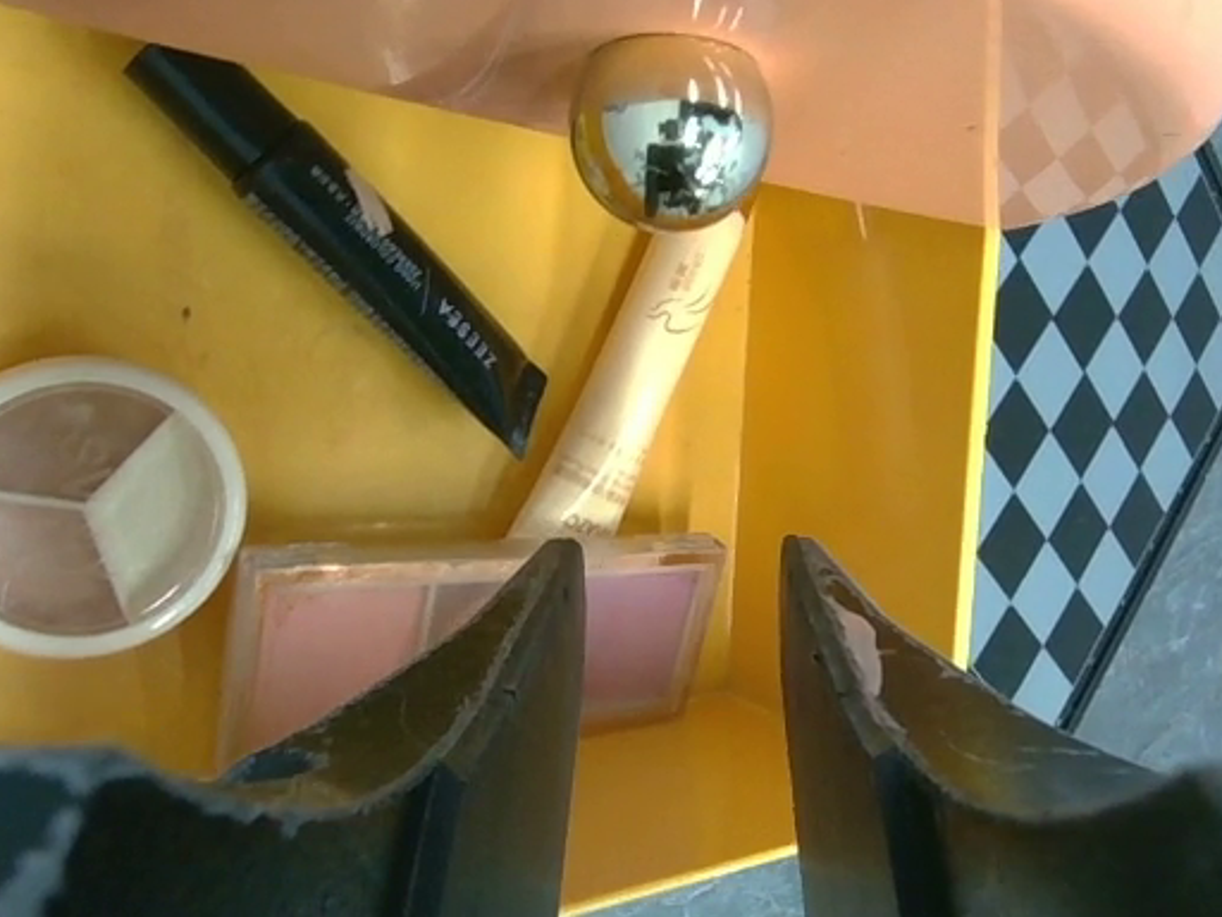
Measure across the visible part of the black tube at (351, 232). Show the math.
True span ≈ 1.6 cm
Edges: (318, 265), (383, 201)
Span in pixels = sqrt((383 - 318)^2 + (265 - 201)^2) = 91 px
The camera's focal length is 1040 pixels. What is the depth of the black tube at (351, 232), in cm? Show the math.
Depth = focal length * true span / span in pixels = 1040 * 1.6 / 91 = 18.3 cm
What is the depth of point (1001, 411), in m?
0.444
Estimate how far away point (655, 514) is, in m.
0.246
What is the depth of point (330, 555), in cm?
19.1
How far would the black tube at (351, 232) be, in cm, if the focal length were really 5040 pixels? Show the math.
Depth = focal length * true span / span in pixels = 5040 * 1.6 / 91 = 88.6 cm
